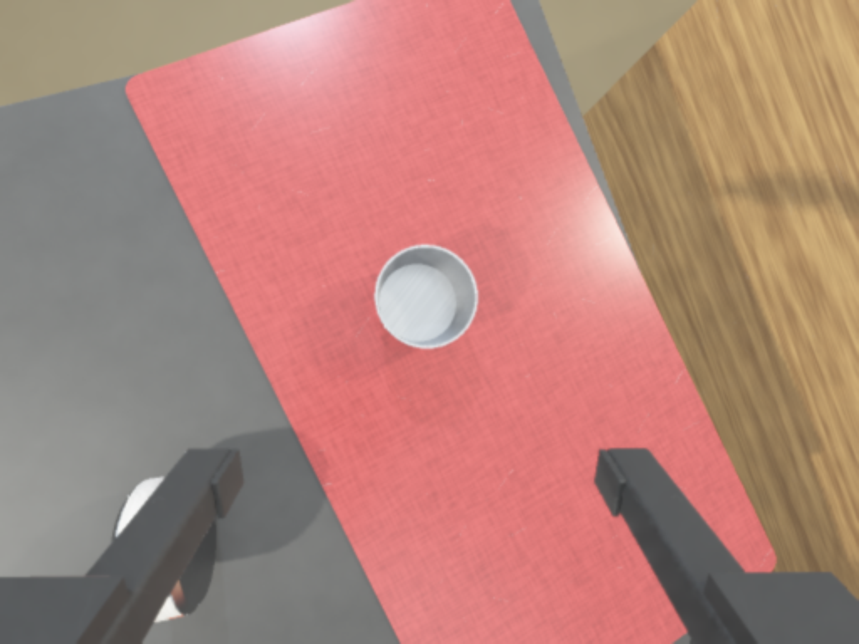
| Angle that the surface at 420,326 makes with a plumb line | 90 deg |
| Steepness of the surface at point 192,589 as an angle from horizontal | 90 deg |
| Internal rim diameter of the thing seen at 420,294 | 71 millimetres |
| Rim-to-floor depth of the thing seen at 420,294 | 44 millimetres |
